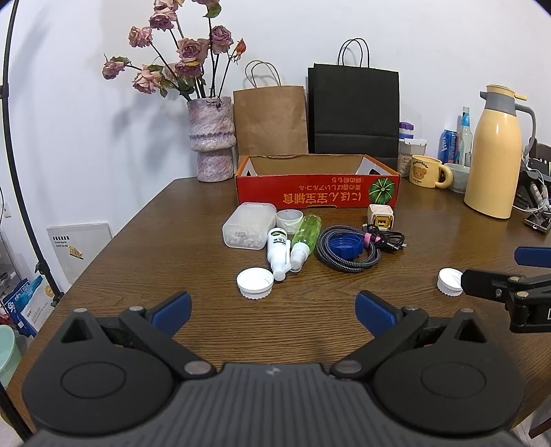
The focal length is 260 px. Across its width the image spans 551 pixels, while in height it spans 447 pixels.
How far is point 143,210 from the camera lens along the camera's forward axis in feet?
1.784

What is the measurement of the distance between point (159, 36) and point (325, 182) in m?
0.714

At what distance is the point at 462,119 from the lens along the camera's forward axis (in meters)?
0.687

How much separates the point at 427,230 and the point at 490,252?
13.1cm

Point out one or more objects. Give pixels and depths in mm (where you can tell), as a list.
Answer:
- white spray bottle (278,252): 313 mm
- small white cup (289,217): 439 mm
- brown paper bag (270,120): 681 mm
- cream charger cube (380,217): 401 mm
- cream thermos (496,154)
- yellow mug (427,170): 612 mm

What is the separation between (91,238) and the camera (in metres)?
0.896

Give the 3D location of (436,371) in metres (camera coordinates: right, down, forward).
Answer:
(0.042, 0.037, 0.049)

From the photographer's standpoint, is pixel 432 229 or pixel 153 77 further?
pixel 153 77

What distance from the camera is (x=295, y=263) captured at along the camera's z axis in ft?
0.998

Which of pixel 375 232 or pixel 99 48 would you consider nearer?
pixel 375 232

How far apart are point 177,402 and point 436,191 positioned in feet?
2.452

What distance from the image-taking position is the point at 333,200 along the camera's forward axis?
492 millimetres

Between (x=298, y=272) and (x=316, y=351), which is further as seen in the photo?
(x=298, y=272)

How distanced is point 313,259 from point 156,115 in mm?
708

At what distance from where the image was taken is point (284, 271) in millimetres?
289

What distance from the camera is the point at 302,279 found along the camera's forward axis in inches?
12.06

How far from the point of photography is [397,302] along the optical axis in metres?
0.255

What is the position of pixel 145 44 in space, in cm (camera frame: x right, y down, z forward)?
(-33.8, -48.9, 48.0)
